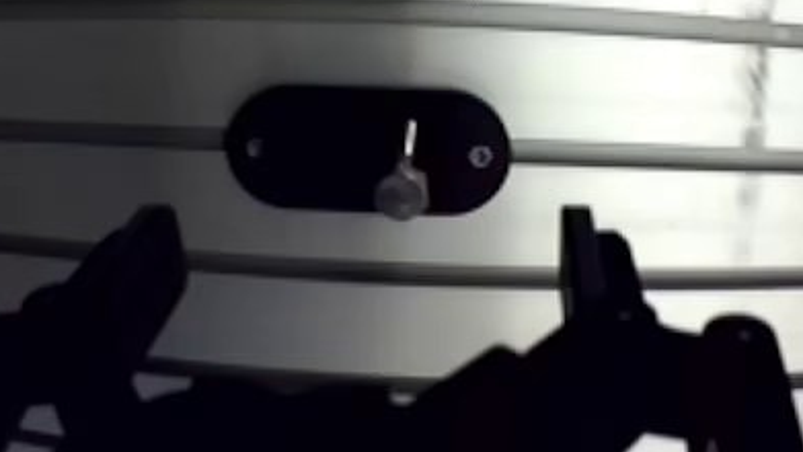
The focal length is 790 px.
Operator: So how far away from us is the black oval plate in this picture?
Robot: 10.9 in.
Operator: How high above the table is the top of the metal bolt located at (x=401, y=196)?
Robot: 2.1 in.
